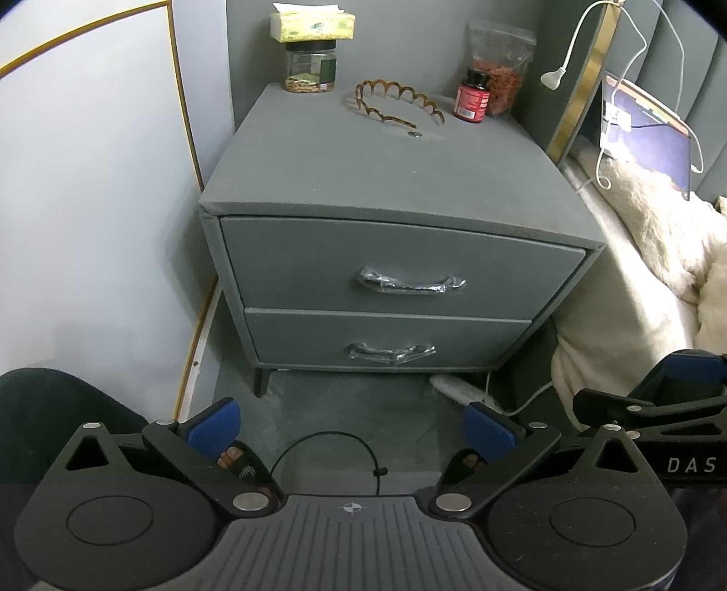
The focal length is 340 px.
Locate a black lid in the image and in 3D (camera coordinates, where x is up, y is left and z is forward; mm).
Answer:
[311,45], at (526, 99, 490)

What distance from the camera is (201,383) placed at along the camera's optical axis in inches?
25.06

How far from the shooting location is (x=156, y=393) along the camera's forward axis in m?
0.491

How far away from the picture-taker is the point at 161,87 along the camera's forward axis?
0.360 metres

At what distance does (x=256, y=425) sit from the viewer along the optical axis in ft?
2.199

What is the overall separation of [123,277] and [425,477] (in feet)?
2.196

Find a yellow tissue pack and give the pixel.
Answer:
(314, 20)

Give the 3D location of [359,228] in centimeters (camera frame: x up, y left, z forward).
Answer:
(10.0, 0.3, 37.7)

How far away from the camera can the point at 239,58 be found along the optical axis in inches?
21.95

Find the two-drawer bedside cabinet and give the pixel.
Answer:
[386, 181]

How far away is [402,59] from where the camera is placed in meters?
0.576

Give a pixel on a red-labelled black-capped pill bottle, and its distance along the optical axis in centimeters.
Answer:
(472, 101), 51.1 centimeters

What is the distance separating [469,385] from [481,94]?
23.96 inches

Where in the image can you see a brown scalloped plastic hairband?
[403, 89]

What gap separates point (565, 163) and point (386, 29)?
46.3cm

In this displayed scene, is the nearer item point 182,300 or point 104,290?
point 104,290

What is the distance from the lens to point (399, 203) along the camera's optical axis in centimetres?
36.1

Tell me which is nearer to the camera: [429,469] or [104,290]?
[104,290]

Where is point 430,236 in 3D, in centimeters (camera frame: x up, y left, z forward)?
(9.4, -8.2, 39.1)

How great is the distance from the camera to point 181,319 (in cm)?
57.6

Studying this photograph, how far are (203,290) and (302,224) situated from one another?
401mm
